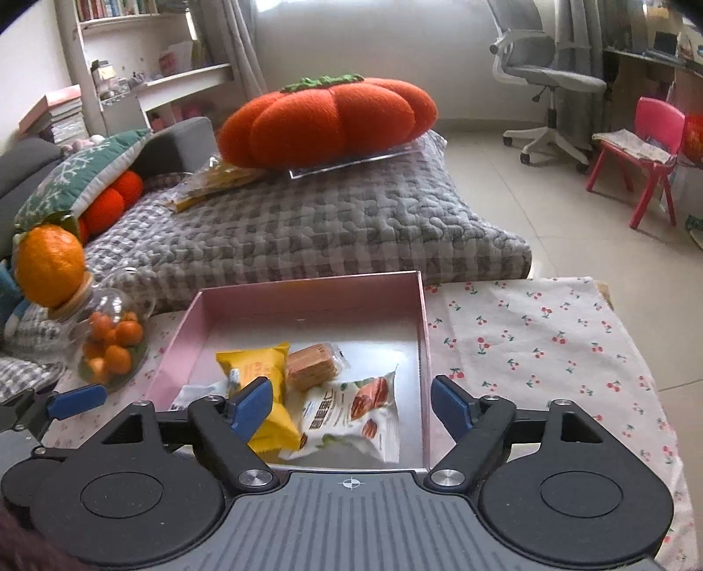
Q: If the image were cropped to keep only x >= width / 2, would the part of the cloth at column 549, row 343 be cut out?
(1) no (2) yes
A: 1
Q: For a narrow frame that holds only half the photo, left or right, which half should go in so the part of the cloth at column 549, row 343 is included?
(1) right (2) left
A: 1
